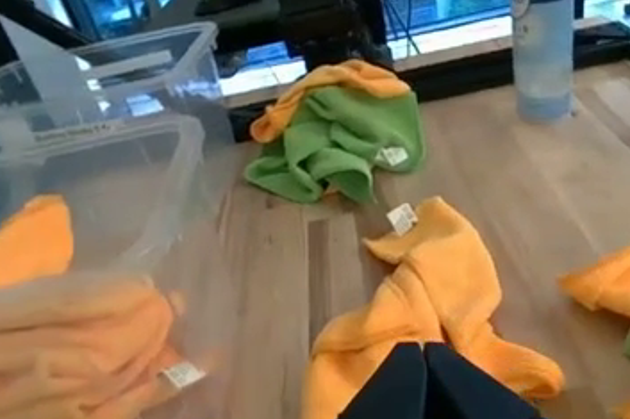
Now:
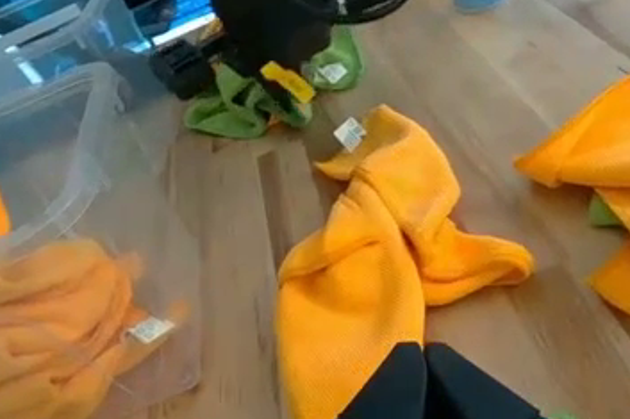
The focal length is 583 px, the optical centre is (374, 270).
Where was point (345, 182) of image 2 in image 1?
[391, 266]
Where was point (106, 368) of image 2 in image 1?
[132, 404]
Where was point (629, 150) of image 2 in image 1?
out of view
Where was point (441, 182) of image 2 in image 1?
[485, 284]
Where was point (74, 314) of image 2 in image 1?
[116, 348]
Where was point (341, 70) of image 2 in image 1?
[403, 154]
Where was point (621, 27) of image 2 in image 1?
out of view
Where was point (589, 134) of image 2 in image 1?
out of view
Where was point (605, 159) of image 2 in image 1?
out of view
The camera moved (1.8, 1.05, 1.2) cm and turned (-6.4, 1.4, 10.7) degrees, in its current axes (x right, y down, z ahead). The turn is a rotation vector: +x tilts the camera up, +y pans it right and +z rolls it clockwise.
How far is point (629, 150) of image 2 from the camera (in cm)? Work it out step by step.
In image 1: out of view, so can't triangulate
Depth by eye ≈ 32.7 cm
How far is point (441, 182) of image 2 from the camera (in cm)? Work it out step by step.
In image 1: (485, 284)
Lens distortion: small
Corrected for the turn = (485, 284) rotated by (6.4, -1.4, -10.7) degrees = (466, 200)
Shift in x = 466 − 441 = 25 px
Pixels from centre = 466 − 374 = 92 px
Depth = (focal length × move right − pixels from centre × move ahead) ÷ shift = (583 × 1.8 − 92 × 1.2) ÷ 25 = (1049.4 − 110.4) ÷ 25 = 939 ÷ 25 = 37.6 cm
